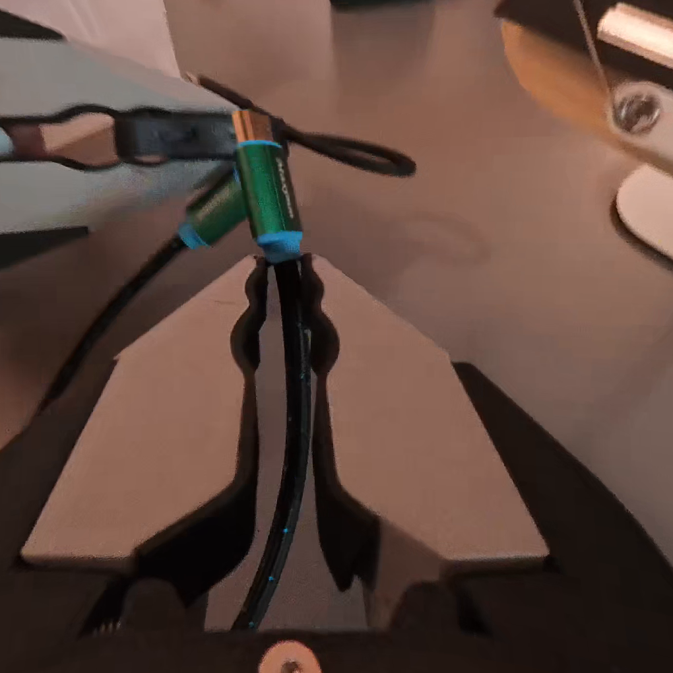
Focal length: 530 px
(1) The point at x=652, y=593 and the point at x=158, y=128: which is further from the camera?
Solution: point at x=158, y=128
(2) The point at x=421, y=478 and the point at x=507, y=45: which is further from the camera?
Solution: point at x=507, y=45
(3) The point at x=639, y=381 and the point at x=477, y=609: which is further from the camera?
Solution: point at x=639, y=381
